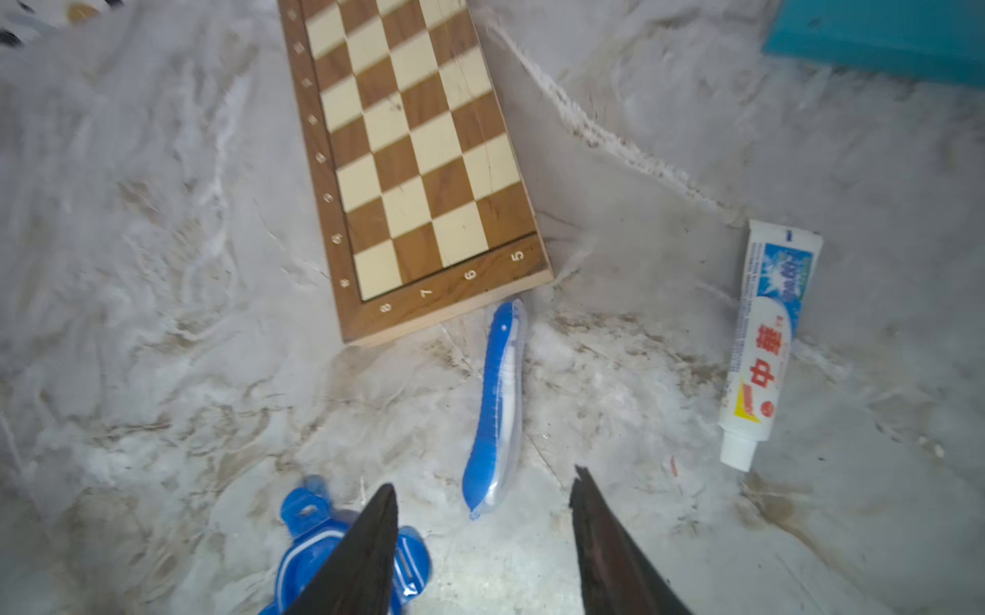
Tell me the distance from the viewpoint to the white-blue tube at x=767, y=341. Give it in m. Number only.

0.148

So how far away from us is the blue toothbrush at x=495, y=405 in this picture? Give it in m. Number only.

0.182

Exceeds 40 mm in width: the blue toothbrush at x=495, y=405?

no

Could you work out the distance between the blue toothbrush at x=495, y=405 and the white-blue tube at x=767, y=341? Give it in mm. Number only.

125

